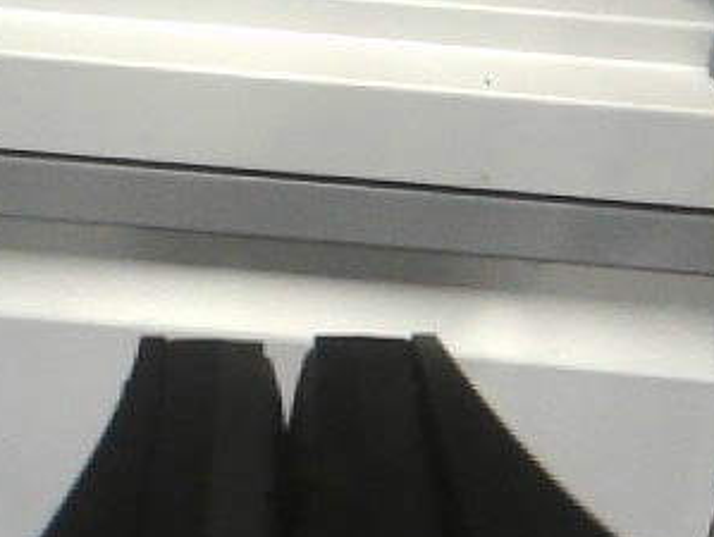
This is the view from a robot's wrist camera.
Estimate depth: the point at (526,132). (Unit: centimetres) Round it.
About 25 cm
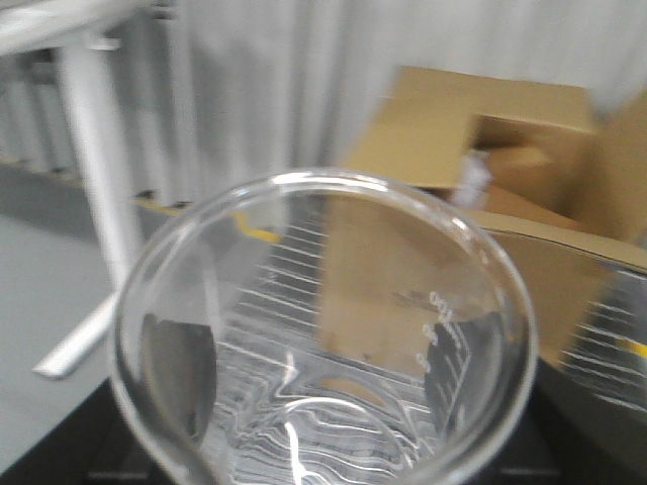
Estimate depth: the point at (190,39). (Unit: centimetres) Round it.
About 148 cm
